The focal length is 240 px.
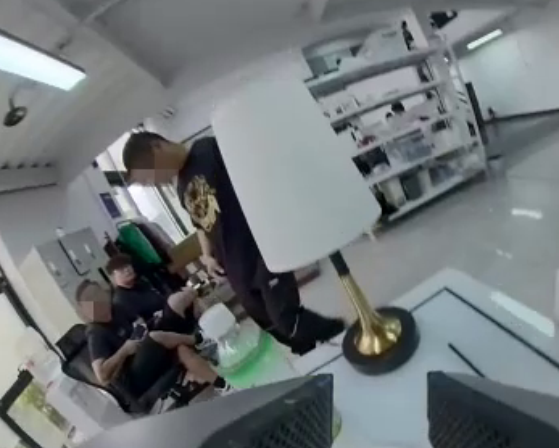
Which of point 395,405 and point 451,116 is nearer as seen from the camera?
point 395,405

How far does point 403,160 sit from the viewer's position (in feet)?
9.03

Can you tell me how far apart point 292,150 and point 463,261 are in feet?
6.60

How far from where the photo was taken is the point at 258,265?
115.1 centimetres

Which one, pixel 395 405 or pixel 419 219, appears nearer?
pixel 395 405

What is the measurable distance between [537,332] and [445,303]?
0.17 m

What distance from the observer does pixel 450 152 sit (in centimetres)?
275.0

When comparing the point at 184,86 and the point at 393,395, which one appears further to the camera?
the point at 184,86

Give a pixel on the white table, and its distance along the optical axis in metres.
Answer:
(498,329), 0.234 metres

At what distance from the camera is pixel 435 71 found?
270.6 centimetres

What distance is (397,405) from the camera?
242 millimetres

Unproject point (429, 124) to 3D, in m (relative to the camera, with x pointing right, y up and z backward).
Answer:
(1.729, 1.302, -2.553)

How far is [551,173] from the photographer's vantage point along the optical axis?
173.0 centimetres

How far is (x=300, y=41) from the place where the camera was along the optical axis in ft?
9.57

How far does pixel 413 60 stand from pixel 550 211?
2.49m

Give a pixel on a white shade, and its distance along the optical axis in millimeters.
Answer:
(292, 168), 231 millimeters

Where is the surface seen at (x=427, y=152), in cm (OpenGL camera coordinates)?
(174.6, 95.7, -261.1)

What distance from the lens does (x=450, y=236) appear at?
1980 millimetres

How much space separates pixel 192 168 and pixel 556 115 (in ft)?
23.28
